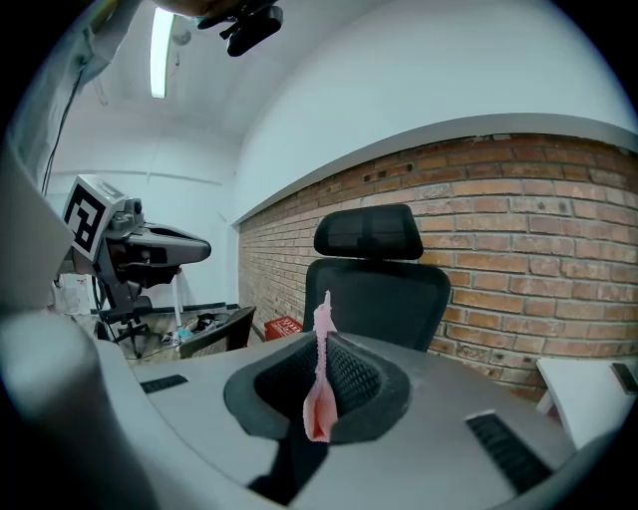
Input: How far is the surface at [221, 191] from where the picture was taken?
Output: That's 2490 millimetres.
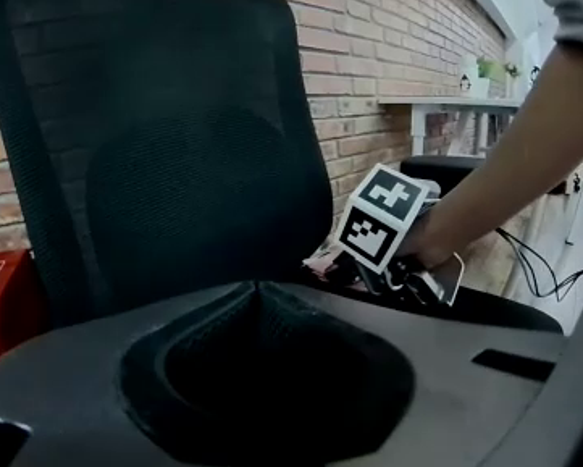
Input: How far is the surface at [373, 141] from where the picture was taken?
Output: That's 818 millimetres.
